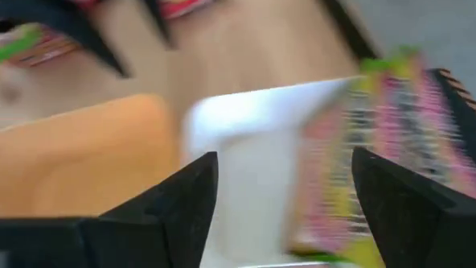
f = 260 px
the white tray at (242, 124) from gripper fingertips:
18.3 cm
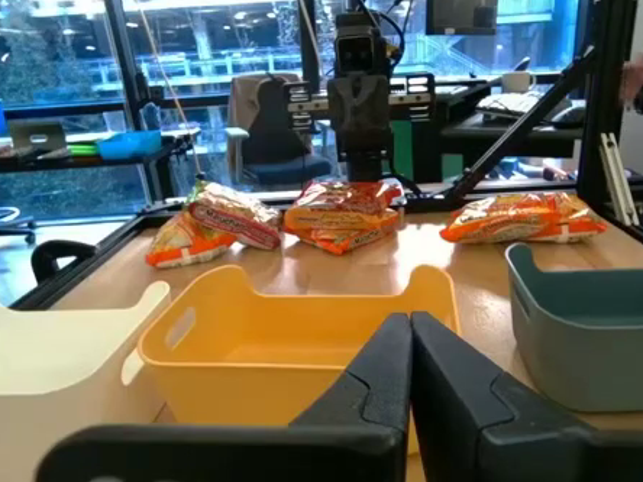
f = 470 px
the white tray at (15, 378) from gripper fingertips:
40.6 cm
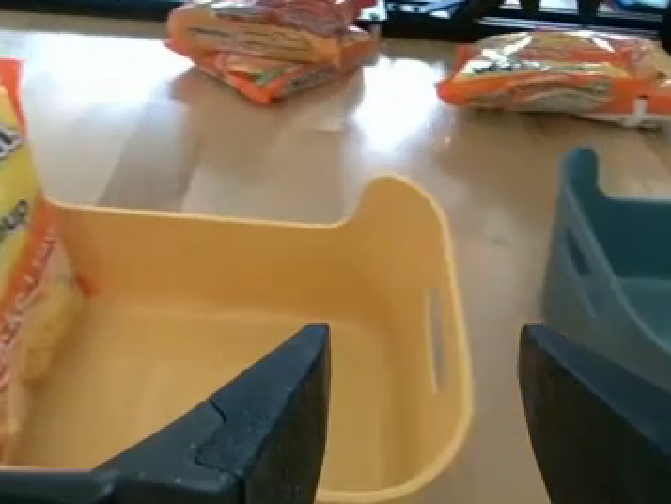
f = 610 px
the packet at (589, 74) from gripper fingertips:
38.2 cm
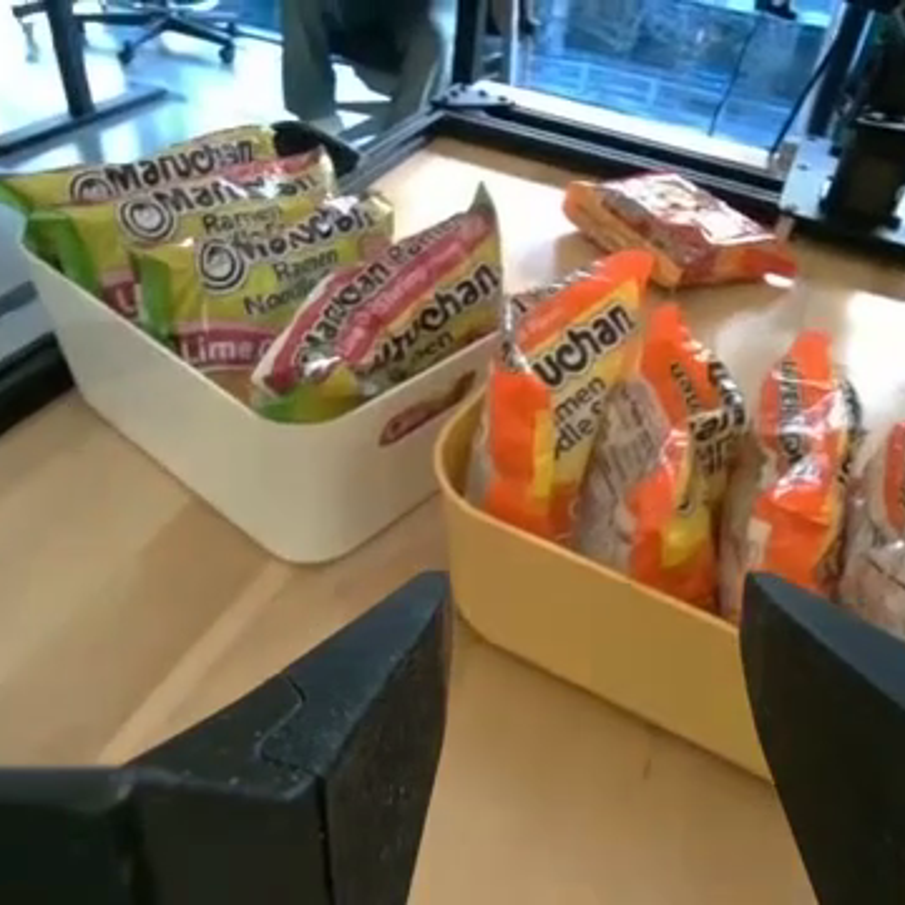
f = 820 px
the orange noodle pack at (569, 325) from gripper fingertips:
20.7 cm
